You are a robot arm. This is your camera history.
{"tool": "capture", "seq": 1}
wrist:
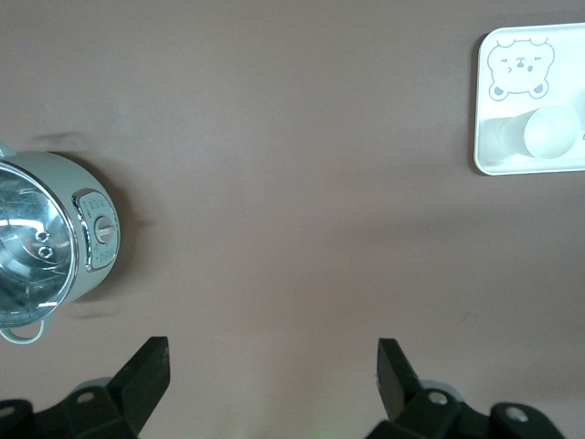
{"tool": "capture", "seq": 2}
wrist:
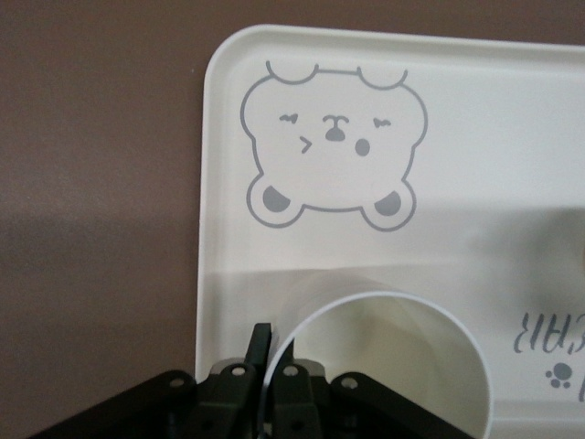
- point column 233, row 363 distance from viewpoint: 124 millimetres.
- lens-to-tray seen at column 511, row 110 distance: 201 millimetres.
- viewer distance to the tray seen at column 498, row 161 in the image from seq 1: 577 millimetres.
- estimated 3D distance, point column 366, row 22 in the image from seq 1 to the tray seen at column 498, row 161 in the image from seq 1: 307 millimetres.
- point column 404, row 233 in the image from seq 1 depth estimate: 607 millimetres.
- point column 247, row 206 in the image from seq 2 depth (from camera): 194 millimetres.
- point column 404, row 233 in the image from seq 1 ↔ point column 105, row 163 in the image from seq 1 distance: 517 millimetres.
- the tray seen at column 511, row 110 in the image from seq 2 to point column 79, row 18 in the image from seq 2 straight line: 245 millimetres.
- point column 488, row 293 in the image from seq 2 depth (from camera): 203 millimetres.
